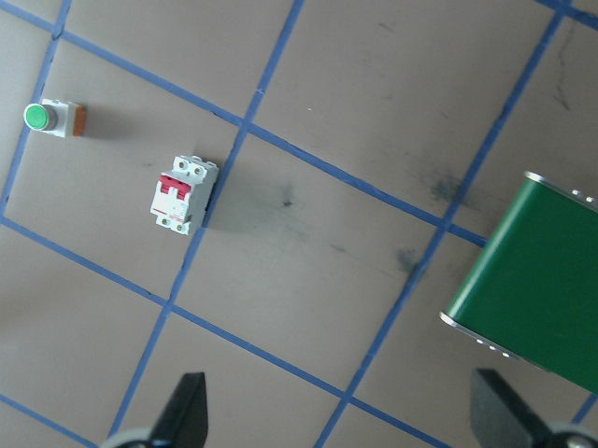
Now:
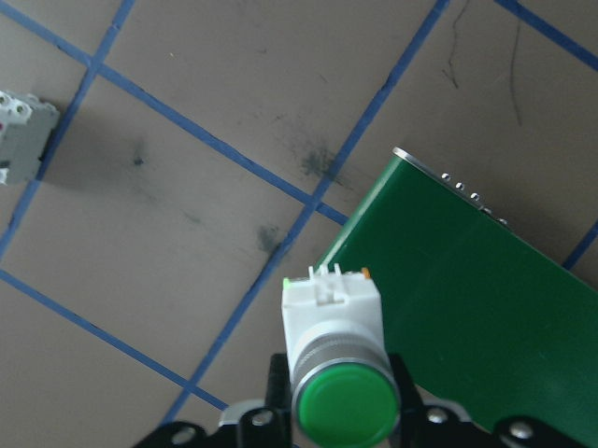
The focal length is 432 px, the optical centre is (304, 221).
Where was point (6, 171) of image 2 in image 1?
[188, 224]
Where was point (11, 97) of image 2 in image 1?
[188, 161]
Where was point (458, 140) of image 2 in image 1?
[574, 155]
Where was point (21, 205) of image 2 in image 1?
[189, 250]
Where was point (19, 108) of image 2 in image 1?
[196, 170]
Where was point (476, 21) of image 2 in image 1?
[581, 49]
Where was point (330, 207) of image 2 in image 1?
[460, 227]
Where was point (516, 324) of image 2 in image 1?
out of view
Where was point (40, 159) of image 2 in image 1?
[206, 209]
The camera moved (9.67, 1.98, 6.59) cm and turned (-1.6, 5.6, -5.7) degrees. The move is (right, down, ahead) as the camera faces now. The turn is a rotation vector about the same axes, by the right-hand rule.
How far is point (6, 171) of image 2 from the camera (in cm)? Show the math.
In image 1: (188, 224)
Lens distortion: small
Without the rotation = (188, 224) rotated by (1.6, -5.6, 5.7) degrees = (142, 198)
Disparity in x = 142 - 6 = 136 px
Pixels from centre = 142 - 304 = -162 px
Depth = (focal length * move right - pixels from centre * move ahead) / disparity = (432 * 9.67 - (-162) * 6.59) / 136 = (4177.44 - (-1067.58)) / 136 = 5245.02 / 136 = 38.6 cm
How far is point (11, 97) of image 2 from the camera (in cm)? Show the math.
In image 1: (188, 161)
Lens distortion: small
Without the rotation = (188, 161) rotated by (1.6, -5.6, 5.7) degrees = (148, 133)
Disparity in x = 148 - 11 = 137 px
Pixels from centre = 148 - 304 = -156 px
Depth = (focal length * move right - pixels from centre * move ahead) / disparity = (432 * 9.67 - (-156) * 6.59) / 137 = (4177.44 - (-1028.04)) / 137 = 5205.48 / 137 = 38.0 cm
